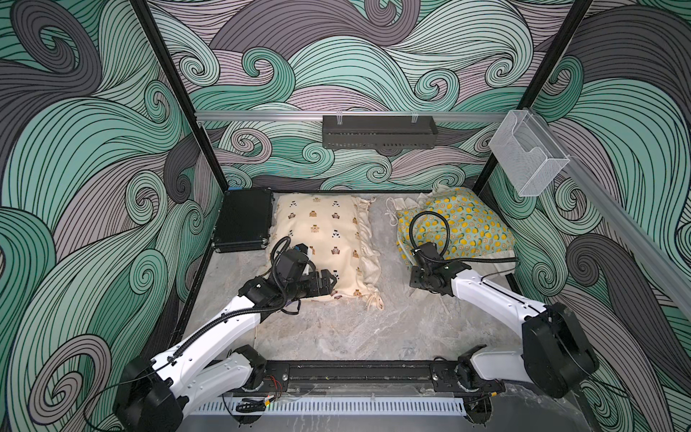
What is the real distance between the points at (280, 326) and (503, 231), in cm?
88.1
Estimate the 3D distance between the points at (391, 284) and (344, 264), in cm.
19.5
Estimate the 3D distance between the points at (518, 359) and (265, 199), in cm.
98.8
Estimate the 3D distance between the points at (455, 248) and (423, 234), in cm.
13.4
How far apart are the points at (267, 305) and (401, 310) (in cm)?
51.3
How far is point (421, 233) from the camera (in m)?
1.05
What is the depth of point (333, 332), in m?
0.83
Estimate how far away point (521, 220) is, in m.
0.98
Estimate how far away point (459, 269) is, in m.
0.62
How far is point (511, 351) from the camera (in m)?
0.55
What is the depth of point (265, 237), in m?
1.01
